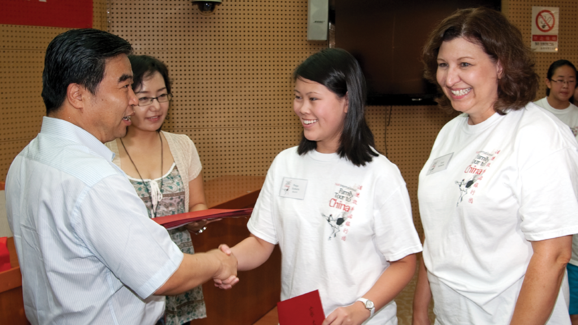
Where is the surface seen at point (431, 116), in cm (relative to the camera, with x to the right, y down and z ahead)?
(161, -52, 492)

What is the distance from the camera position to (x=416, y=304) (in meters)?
1.86

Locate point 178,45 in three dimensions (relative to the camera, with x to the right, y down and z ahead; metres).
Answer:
(-1.02, -1.07, 4.01)

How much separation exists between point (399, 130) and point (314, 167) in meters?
3.27

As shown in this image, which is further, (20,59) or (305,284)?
(20,59)

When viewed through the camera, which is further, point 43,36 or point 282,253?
point 43,36

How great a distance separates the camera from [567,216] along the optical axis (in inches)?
50.9

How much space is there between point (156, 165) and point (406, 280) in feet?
4.90

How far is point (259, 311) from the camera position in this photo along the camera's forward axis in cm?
370

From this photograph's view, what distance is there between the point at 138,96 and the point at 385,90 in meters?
2.84

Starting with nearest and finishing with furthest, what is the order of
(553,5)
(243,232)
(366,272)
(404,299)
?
(366,272) < (243,232) < (404,299) < (553,5)

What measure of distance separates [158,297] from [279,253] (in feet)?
7.69

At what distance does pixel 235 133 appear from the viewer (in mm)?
4305

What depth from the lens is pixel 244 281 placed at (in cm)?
345

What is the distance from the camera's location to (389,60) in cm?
444

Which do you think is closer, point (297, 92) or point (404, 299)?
point (297, 92)

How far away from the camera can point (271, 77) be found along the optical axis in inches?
170

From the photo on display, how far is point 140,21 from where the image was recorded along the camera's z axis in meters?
3.88

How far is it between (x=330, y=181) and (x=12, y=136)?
9.09 ft

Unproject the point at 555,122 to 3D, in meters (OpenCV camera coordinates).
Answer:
(0.87, -0.13, 1.43)

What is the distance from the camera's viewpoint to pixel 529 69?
1.55 m

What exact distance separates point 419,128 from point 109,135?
13.2 feet

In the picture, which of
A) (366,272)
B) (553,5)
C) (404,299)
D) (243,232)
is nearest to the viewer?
(366,272)
